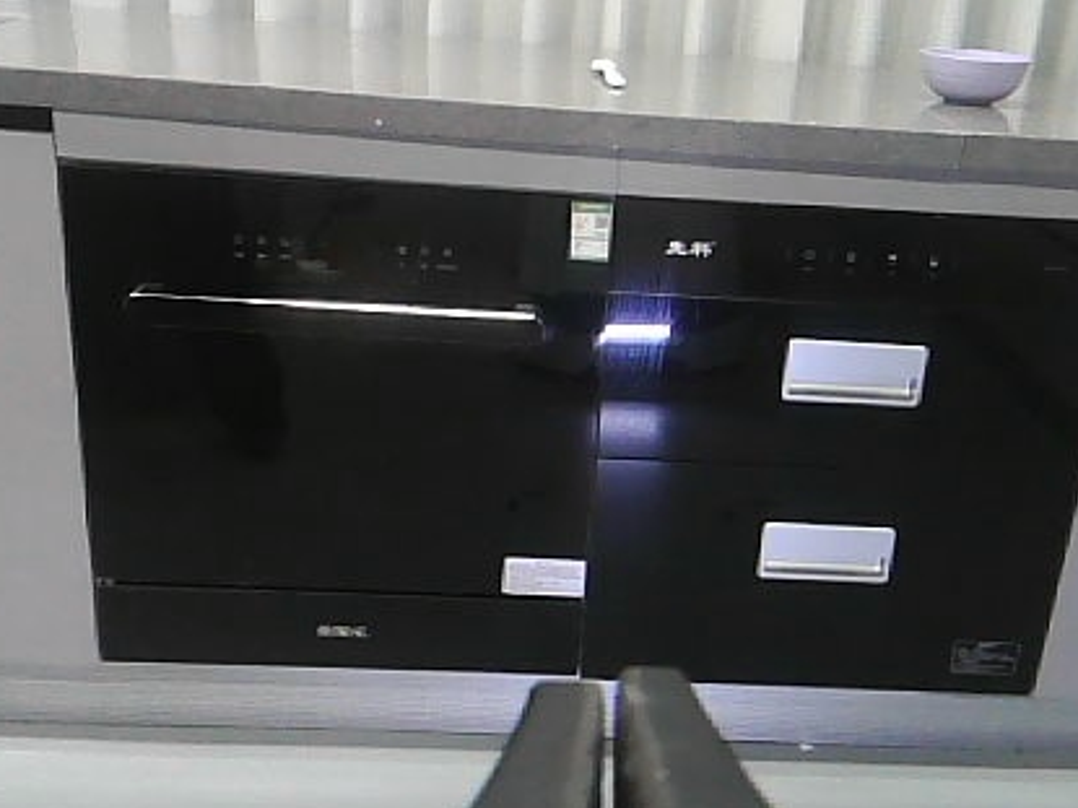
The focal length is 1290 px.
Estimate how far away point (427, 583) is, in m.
1.558
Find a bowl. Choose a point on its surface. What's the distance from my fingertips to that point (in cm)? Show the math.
Where the fingertips would meet: pixel (600, 758), depth ~ 12.0 cm
Bowl: pixel (972, 76), depth ~ 154.2 cm
Ahead = object depth - fingertip depth = 154.2 - 12.0 = 142.2 cm
Right of the fingertips ~ 44.6 cm
Down from the fingertips ~ -45.9 cm
Distance = sqrt(ahead**2 + right**2 + down**2) = sqrt(142.2**2 + 44.6**2 + (-45.9)**2) = 155.9 cm
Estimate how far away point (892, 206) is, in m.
1.403
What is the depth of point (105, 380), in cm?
142.3
